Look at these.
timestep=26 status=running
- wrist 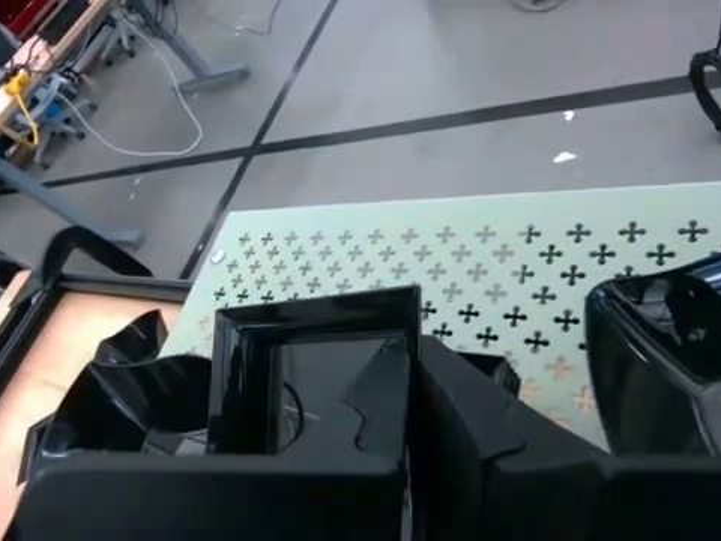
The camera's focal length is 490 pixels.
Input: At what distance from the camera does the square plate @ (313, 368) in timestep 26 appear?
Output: That's 0.12 m.
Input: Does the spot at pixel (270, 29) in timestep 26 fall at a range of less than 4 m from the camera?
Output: yes
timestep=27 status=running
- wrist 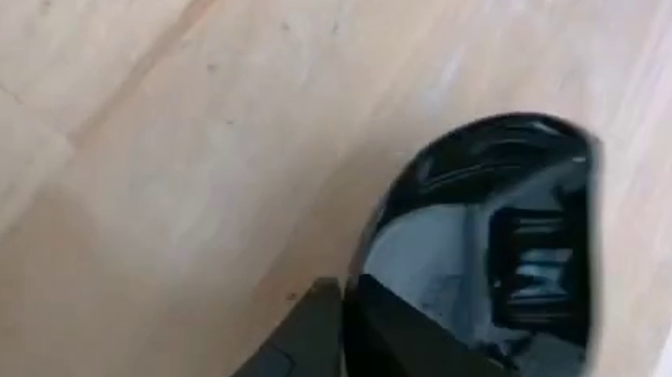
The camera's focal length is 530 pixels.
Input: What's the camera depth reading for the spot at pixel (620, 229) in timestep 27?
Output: I'd estimate 0.19 m.
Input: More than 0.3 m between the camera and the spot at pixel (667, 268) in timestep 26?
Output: no
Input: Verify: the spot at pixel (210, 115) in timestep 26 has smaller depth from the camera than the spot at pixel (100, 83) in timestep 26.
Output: yes
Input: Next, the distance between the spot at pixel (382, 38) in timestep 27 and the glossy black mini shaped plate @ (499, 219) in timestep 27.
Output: Roughly 0.05 m in a straight line.
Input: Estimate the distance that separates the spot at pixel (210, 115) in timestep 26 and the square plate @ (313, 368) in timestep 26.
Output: I'd say 2.93 m.
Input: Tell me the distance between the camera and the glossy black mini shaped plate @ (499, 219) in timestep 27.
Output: Around 0.13 m.
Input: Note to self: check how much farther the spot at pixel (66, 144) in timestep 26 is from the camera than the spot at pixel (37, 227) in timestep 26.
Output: Around 0.73 m deeper.
